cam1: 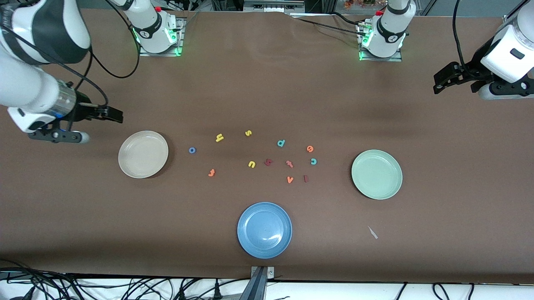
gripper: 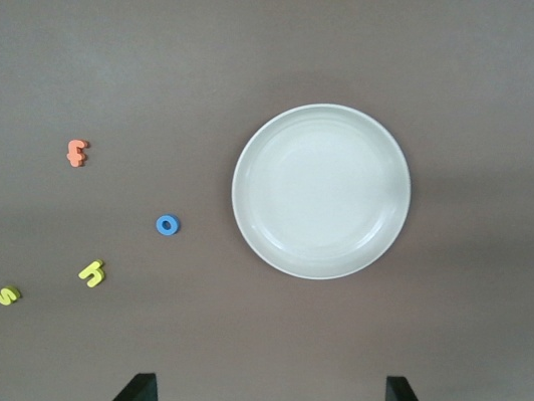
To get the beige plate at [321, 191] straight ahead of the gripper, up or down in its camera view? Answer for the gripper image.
up
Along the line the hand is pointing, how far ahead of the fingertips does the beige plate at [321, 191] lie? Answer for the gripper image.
0.298 meters
